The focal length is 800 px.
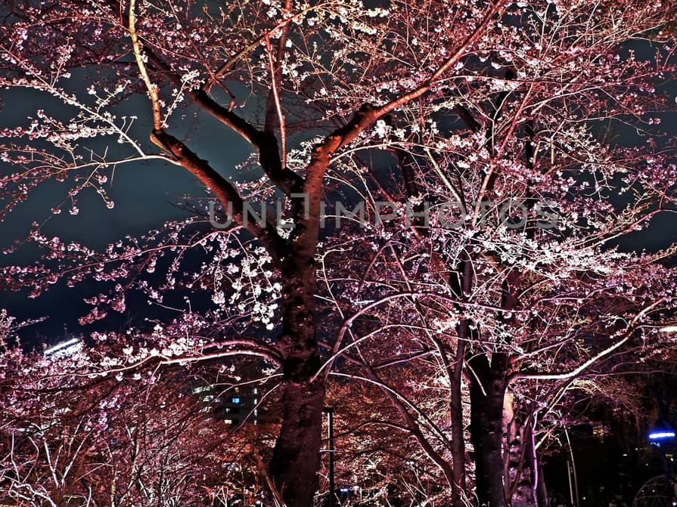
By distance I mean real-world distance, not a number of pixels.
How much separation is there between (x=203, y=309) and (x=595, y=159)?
7920 millimetres

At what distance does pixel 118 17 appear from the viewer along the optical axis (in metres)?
10.7

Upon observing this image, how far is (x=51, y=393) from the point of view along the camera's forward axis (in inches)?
374

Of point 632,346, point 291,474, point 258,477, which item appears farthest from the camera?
point 632,346

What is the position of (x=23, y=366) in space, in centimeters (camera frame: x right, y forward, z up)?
(-380, 995, -136)

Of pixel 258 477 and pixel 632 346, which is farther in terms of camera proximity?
pixel 632 346

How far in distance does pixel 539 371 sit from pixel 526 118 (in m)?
6.05

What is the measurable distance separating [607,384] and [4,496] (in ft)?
54.2

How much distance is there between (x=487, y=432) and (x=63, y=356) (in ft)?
22.2

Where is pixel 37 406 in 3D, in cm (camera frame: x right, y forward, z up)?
(-355, 976, -180)

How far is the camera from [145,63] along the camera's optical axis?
10781 millimetres

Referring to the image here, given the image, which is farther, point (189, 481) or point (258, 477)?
point (189, 481)

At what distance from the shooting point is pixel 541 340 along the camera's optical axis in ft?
56.0

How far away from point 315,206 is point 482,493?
5.76 metres

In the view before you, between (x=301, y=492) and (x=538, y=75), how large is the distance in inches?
289

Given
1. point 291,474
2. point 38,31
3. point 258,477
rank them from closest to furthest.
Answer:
point 291,474 < point 38,31 < point 258,477

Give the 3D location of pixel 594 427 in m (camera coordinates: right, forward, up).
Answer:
(12.50, 38.71, -8.45)

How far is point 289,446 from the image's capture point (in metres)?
9.21

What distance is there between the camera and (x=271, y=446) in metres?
23.8

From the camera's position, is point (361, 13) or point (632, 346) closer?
point (361, 13)

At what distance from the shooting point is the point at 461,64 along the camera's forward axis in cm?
1174

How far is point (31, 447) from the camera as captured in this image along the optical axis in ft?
77.8

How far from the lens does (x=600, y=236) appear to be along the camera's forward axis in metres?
13.6
